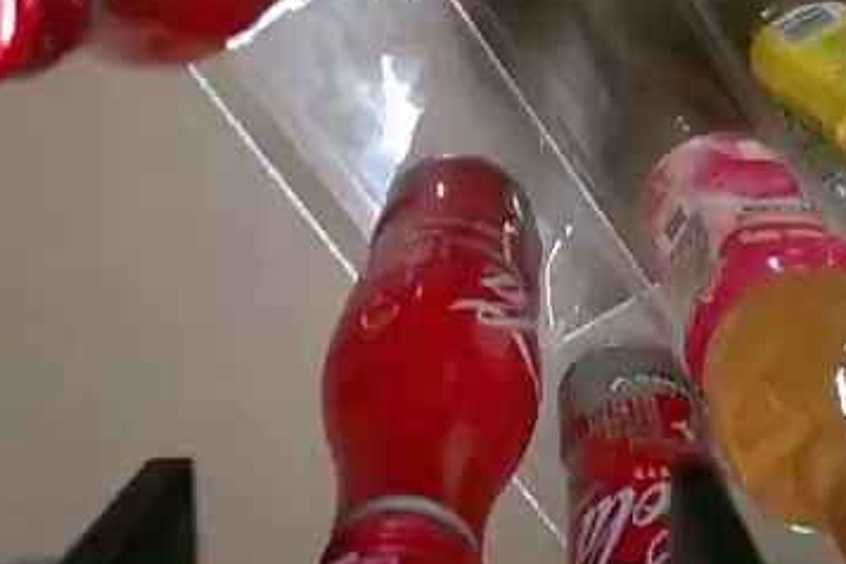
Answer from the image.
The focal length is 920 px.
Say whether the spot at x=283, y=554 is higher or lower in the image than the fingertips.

Lower

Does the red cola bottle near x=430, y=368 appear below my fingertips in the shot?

No

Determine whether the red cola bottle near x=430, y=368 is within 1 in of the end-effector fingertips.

No

